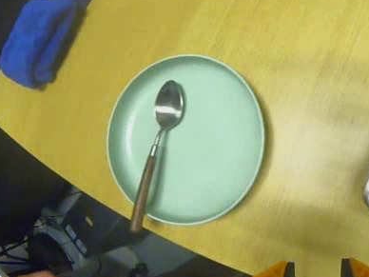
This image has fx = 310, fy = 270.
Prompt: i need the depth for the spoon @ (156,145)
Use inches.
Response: 14.8 inches.

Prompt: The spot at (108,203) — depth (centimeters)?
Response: 43.2 centimeters.

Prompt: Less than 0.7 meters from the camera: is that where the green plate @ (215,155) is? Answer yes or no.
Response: Yes.

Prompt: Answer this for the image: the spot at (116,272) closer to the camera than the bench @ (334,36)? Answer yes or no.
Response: No.

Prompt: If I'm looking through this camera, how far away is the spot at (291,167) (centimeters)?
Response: 31.5 centimeters.

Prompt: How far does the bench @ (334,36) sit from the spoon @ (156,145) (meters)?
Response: 0.255 meters.

